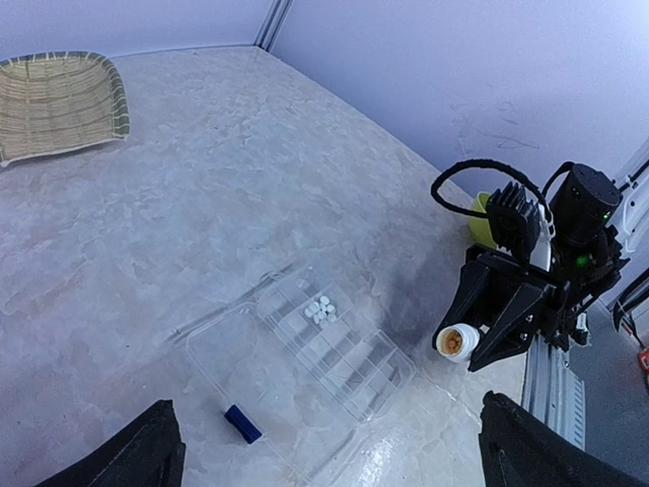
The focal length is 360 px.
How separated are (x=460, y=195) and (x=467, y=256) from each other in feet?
1.088

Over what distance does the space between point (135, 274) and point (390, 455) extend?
0.753 feet

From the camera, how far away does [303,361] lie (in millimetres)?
255

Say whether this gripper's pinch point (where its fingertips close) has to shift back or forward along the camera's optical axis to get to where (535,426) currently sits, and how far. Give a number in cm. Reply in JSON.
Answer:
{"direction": "back", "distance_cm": 2.5}

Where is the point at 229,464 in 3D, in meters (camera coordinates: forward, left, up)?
(0.181, 0.057, -0.131)

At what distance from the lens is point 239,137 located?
41.6 centimetres

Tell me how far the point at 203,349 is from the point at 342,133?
0.421 meters

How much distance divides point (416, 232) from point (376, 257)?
9.7 cm

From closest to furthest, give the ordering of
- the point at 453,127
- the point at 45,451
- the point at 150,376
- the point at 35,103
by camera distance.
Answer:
the point at 45,451 < the point at 150,376 < the point at 35,103 < the point at 453,127

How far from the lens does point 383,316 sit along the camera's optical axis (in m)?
0.322

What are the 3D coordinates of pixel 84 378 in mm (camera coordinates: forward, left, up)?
(173, 146, -82)

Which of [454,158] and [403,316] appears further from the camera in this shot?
[454,158]

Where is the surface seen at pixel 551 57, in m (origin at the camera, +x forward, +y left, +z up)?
(0.506, -0.415, 0.344)

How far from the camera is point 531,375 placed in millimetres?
358

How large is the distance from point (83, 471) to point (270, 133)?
44.6cm

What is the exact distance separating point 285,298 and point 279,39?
0.701 metres

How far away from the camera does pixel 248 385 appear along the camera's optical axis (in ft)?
0.734

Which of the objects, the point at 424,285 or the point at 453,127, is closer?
the point at 424,285

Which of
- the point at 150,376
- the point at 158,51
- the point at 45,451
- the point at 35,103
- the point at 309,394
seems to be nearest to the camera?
the point at 45,451

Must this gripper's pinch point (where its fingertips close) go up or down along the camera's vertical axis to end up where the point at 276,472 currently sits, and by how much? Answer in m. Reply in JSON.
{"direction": "down", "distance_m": 0.090}

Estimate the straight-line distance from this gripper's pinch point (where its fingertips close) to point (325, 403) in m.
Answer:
0.157

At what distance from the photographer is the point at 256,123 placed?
0.458m

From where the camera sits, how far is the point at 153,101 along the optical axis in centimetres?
39.2

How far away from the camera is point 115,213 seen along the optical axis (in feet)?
0.860

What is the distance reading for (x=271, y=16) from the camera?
69.7cm

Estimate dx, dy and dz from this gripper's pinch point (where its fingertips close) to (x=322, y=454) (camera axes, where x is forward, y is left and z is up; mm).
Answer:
(117, 3, -89)

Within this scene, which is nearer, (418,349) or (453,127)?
(418,349)
